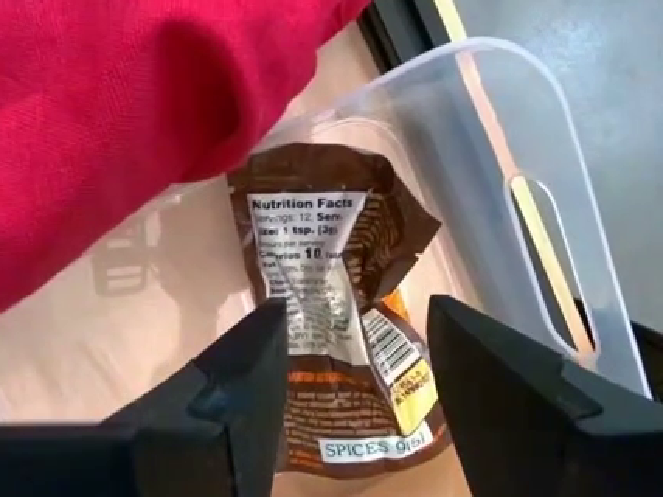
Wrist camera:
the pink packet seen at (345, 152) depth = no pink packet in view
the spot at pixel (34, 78) depth = 79 mm
red cloth position in the image = (42, 100)
brown packet position in the image = (329, 317)
